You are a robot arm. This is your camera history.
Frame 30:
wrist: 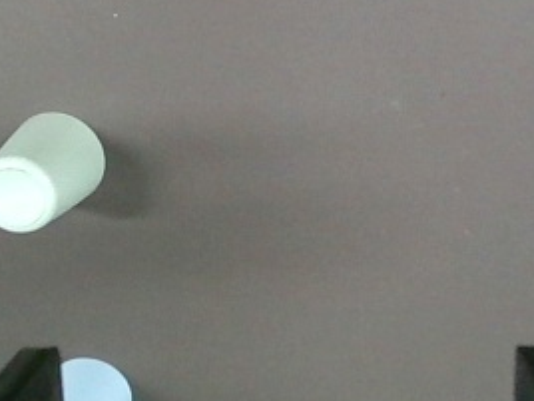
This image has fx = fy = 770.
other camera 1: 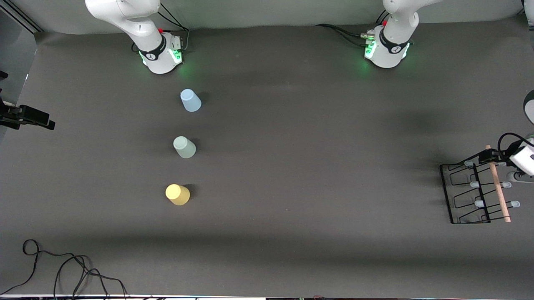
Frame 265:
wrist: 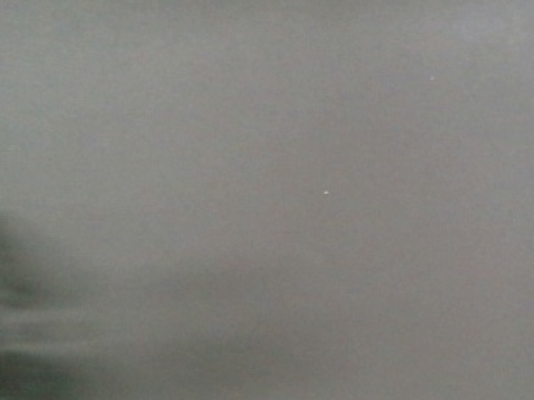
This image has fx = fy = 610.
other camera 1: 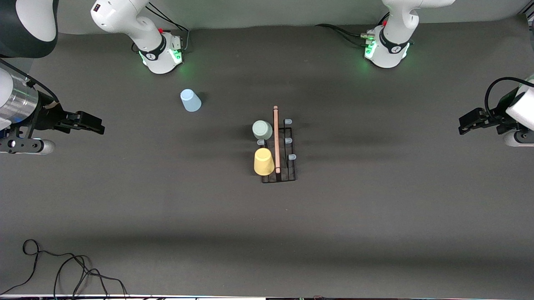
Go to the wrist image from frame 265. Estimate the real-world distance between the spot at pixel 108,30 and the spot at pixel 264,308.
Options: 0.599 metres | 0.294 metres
0.294 metres
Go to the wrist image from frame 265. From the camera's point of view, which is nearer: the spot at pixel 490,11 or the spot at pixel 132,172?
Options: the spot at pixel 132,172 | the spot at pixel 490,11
the spot at pixel 490,11
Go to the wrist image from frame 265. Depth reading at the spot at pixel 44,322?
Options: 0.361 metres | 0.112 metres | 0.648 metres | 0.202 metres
0.648 metres
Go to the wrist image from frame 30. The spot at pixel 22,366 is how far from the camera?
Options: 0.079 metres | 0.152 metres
0.152 metres
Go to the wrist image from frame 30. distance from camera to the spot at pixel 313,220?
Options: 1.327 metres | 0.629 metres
0.629 metres
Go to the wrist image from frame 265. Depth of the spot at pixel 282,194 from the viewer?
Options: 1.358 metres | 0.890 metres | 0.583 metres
0.583 metres
